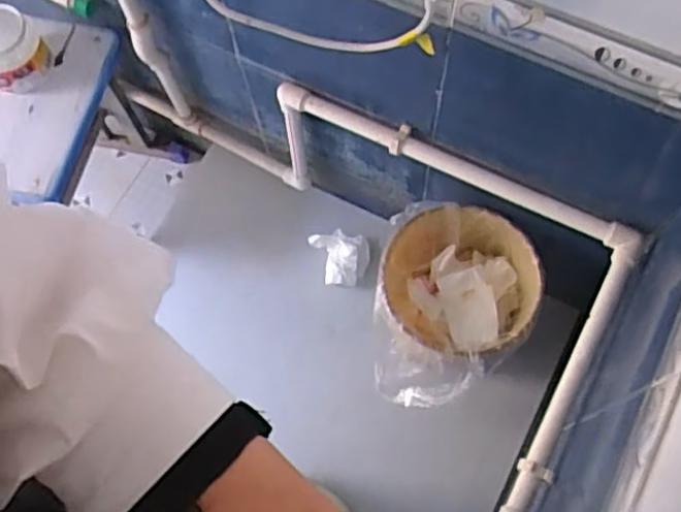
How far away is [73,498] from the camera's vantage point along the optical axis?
293 mm

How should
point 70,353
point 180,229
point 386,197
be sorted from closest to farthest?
1. point 70,353
2. point 386,197
3. point 180,229

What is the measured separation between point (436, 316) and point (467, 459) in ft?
1.213

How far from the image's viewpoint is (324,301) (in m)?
1.329

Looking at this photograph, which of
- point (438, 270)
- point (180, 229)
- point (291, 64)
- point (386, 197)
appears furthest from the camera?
point (180, 229)

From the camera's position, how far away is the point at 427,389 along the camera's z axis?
1.092 metres

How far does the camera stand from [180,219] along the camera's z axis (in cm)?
143.5

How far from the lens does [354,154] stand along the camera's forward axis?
1.167 meters

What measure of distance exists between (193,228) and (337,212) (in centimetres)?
31.1

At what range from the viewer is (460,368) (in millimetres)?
1030

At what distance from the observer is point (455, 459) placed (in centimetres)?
135.7

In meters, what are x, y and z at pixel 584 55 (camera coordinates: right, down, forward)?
(0.248, -0.204, 0.716)

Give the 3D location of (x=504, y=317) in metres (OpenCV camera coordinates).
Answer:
(0.270, 0.102, 1.164)

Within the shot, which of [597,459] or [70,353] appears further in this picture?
[597,459]

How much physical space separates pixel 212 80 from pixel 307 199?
0.283m

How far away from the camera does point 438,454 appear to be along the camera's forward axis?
4.496 feet

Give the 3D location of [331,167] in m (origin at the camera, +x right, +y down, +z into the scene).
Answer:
(-0.016, -0.159, 1.269)

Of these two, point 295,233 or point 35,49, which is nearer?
point 35,49

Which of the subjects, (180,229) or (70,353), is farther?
(180,229)

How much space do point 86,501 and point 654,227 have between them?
0.844m

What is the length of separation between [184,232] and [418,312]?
0.554m

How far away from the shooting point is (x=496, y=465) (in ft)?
4.338

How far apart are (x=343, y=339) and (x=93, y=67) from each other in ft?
2.146
